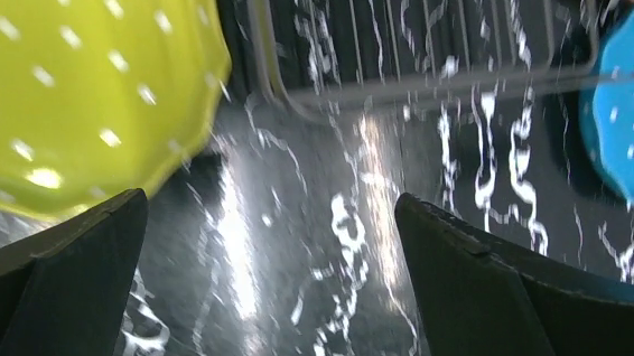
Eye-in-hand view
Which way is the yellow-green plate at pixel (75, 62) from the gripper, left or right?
left
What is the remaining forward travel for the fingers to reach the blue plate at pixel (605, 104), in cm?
19.9 cm
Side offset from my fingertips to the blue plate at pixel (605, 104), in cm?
right: 29.6 cm
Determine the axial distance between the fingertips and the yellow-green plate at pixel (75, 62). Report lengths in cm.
12.5 cm
